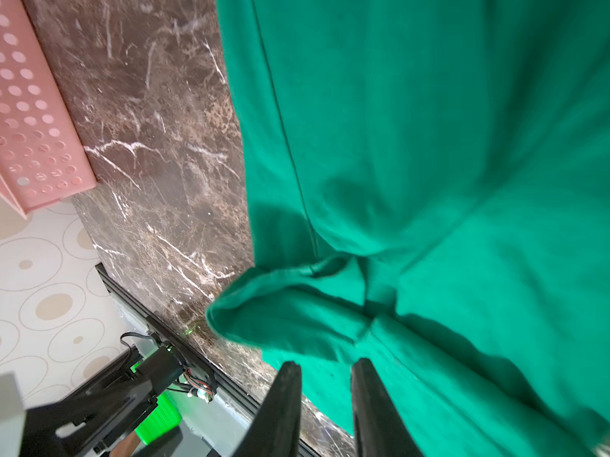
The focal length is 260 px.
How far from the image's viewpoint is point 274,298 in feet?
0.61

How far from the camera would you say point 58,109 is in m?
0.33

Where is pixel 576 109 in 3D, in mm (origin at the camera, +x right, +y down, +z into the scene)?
(89, -36, 76)

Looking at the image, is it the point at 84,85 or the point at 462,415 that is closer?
the point at 462,415

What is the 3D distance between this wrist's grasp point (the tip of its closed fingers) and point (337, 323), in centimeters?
8.1

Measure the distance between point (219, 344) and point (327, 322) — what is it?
0.892 feet

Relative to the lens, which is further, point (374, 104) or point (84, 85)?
point (84, 85)

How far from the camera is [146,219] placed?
0.35 metres

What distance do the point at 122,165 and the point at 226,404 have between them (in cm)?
41.1

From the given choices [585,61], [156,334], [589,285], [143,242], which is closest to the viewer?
[585,61]

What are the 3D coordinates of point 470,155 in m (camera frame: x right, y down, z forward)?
(0.066, -0.027, 0.096)

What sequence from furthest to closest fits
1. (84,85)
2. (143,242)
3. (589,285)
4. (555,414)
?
(143,242) > (84,85) > (555,414) > (589,285)

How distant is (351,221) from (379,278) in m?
0.05

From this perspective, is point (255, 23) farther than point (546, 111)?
Yes

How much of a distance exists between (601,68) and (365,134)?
7.7cm

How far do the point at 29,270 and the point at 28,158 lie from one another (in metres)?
0.36

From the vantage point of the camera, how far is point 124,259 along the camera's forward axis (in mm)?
487

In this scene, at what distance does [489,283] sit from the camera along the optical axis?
11.5 cm

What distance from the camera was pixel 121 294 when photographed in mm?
617

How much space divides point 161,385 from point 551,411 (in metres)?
0.54

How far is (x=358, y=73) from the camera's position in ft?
0.35

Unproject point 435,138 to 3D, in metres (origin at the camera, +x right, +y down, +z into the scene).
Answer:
(0.053, -0.034, 0.099)

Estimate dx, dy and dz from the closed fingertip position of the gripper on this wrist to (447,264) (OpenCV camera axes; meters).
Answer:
(0.064, -0.033, 0.029)

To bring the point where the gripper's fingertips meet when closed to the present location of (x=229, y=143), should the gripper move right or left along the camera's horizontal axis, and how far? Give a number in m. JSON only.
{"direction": "left", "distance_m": 0.063}

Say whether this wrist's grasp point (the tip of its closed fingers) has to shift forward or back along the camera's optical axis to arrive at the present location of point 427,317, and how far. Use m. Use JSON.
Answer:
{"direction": "forward", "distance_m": 0.050}

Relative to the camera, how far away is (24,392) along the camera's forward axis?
619 mm

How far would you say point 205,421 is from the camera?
681 millimetres
